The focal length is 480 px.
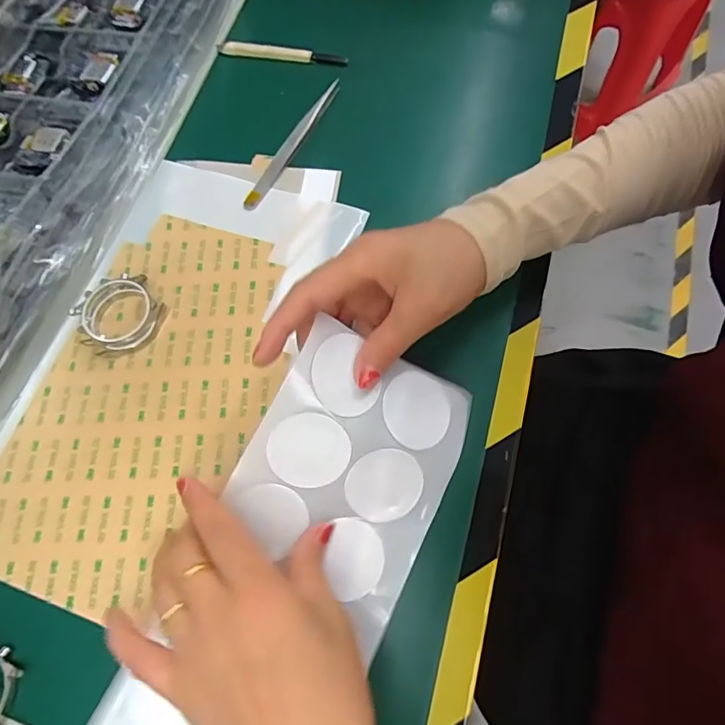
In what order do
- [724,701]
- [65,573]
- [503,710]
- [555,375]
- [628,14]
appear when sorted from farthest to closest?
[628,14]
[555,375]
[503,710]
[65,573]
[724,701]

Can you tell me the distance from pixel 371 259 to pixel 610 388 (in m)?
0.308

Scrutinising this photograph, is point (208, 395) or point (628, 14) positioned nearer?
point (208, 395)

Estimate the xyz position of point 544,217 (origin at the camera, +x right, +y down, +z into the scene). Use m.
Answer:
(0.097, -0.077, 0.253)

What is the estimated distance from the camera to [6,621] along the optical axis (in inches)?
10.39

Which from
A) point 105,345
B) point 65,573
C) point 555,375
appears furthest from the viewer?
point 555,375

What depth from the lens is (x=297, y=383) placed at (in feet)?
0.796

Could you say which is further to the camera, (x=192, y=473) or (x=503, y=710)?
(x=503, y=710)

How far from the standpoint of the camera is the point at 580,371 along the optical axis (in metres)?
0.464

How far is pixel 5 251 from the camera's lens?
11.96 inches

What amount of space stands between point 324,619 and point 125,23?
451mm

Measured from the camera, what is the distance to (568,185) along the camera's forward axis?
0.837 ft

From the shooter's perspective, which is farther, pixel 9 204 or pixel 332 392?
pixel 9 204

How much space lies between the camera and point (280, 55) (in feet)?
1.318

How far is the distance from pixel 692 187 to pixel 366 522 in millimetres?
279

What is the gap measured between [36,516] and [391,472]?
0.214m

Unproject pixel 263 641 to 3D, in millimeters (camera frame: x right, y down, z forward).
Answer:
(-39, 110, 188)

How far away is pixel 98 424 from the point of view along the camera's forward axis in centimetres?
30.1

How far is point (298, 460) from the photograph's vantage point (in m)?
0.251

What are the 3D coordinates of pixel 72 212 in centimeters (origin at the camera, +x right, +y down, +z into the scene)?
(-19.4, -10.0, 31.9)

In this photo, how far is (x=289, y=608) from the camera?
0.201 metres

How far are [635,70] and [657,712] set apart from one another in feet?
4.552

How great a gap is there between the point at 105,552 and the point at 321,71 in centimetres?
39.0
